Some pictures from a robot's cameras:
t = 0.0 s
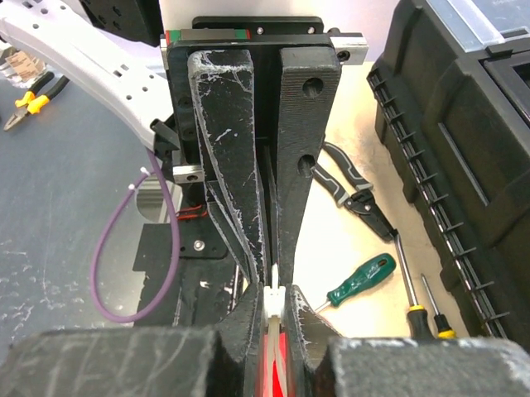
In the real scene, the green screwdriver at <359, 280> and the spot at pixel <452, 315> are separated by 10.5 cm, point to point.
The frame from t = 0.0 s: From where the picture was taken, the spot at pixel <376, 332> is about 37.9 cm away.
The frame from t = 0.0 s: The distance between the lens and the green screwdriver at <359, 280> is 39.4 cm.
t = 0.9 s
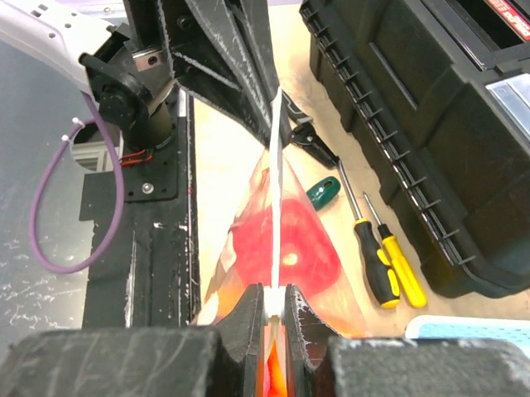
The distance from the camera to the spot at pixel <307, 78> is 54.5 cm.
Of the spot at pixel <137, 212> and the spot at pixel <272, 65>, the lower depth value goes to the spot at pixel <272, 65>.
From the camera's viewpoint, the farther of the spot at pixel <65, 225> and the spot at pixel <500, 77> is the spot at pixel <65, 225>.
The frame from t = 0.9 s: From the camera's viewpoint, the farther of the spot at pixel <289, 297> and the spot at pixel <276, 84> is the spot at pixel <276, 84>.
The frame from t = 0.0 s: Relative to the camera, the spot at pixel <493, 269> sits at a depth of 27.8 cm.
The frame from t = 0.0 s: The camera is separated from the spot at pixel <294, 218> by 15.4 cm.
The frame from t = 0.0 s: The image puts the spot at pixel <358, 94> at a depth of 57.5 cm.
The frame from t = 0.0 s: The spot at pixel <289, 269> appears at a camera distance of 15.8 cm.
